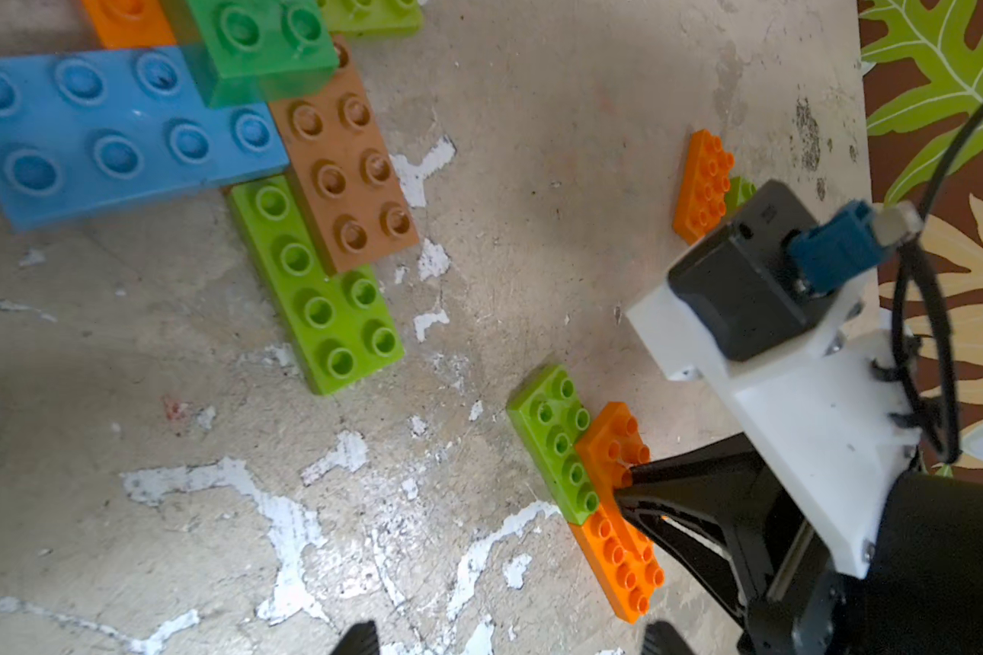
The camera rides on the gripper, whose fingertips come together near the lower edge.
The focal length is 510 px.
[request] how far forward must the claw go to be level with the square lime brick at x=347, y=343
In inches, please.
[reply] 3.5 in.
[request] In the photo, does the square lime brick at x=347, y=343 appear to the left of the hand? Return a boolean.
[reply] True
